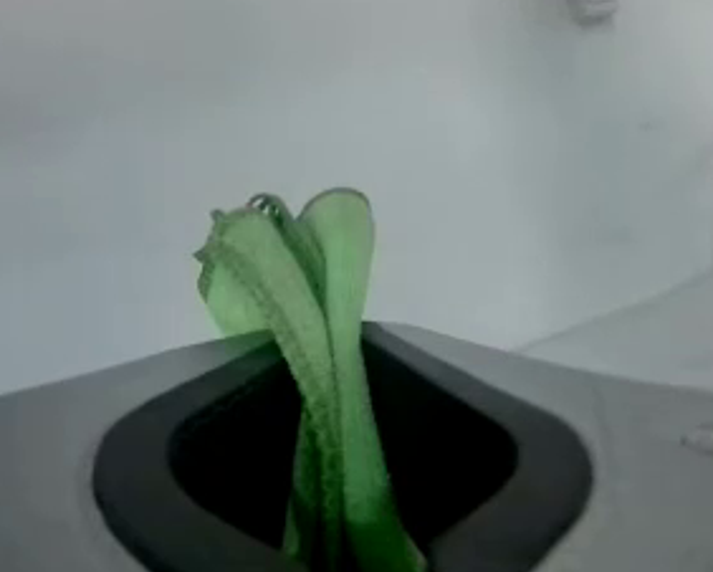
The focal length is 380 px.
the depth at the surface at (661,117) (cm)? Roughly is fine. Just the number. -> 59
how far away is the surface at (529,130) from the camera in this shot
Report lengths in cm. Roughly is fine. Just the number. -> 60
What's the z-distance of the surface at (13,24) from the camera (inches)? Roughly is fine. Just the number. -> 22
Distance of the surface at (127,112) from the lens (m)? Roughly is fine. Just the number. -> 0.60
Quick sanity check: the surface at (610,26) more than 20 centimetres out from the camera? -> yes
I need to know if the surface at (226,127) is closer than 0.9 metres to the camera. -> yes
